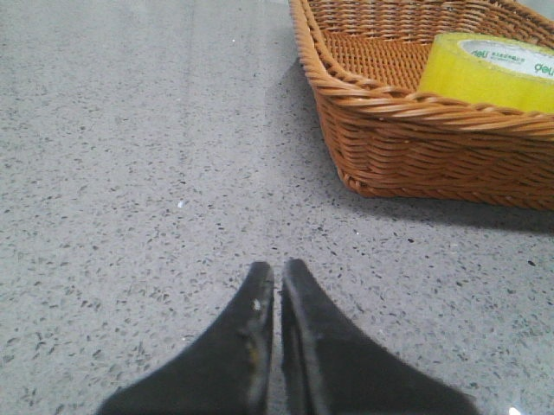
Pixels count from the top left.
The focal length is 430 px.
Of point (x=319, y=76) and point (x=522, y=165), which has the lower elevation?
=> Point (x=522, y=165)
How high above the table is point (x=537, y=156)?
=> 4.8 centimetres
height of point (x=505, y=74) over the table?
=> 6.5 centimetres
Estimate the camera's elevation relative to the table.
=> 13.3 centimetres
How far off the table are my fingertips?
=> 3.9 centimetres
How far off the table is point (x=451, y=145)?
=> 4.8 centimetres
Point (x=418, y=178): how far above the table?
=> 2.2 centimetres
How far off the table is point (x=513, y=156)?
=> 4.5 centimetres
